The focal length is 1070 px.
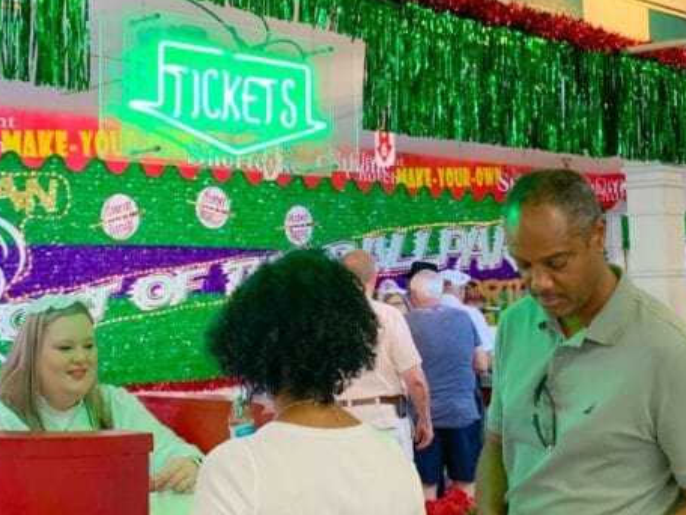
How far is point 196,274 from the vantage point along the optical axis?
6898 mm

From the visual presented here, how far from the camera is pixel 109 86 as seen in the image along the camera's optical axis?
7.70 ft

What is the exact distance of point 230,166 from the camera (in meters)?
2.70

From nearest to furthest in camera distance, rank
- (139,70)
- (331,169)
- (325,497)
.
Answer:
1. (325,497)
2. (139,70)
3. (331,169)

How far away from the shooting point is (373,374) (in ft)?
17.6

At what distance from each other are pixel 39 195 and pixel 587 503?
488 cm

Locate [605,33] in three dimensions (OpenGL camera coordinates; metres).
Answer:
(0.95, 0.81, -3.84)

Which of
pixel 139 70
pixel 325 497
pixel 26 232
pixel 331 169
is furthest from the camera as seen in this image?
pixel 26 232

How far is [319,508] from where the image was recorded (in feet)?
5.06

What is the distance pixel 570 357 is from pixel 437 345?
4846 mm

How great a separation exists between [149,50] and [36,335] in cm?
130

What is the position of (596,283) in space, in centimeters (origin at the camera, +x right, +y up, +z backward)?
(43, -4, -183)

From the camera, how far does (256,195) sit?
286 inches

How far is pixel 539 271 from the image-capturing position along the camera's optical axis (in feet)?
5.93

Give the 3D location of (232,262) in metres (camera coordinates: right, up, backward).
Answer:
(-0.73, -0.03, -7.10)

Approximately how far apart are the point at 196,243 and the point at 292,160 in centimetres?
425

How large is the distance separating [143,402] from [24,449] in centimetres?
211

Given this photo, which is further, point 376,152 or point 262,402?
point 376,152

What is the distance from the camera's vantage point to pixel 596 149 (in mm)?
3816

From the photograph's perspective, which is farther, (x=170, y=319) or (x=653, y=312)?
(x=170, y=319)

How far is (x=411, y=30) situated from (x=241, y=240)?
13.8 ft

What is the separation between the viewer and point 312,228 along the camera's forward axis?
7.63 m

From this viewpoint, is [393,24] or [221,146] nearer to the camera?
[221,146]
